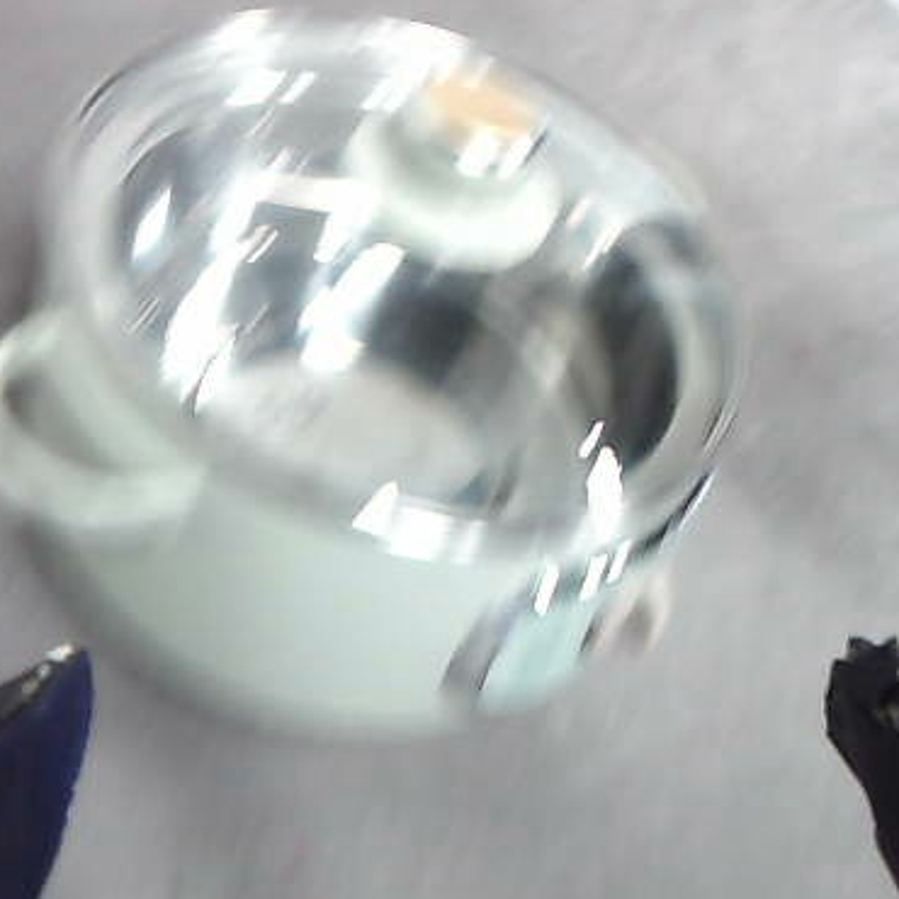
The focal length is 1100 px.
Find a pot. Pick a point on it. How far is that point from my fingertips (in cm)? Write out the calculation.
Where the fingertips would meet: pixel (466, 680), depth ≈ 13.3 cm
Pot: pixel (331, 533), depth ≈ 29.8 cm
Forward = object depth - fingertip depth = 29.8 - 13.3 = 16.5 cm
Right of the fingertips ≈ -3.7 cm
Down from the fingertips ≈ -0.6 cm
Straight-line distance = √(forward² + right² + down²) = √(16.5² + (-3.7)² + (-0.6)²) = 16.9 cm
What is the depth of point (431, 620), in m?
0.33
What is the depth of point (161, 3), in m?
0.67
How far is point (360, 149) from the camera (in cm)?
34.4
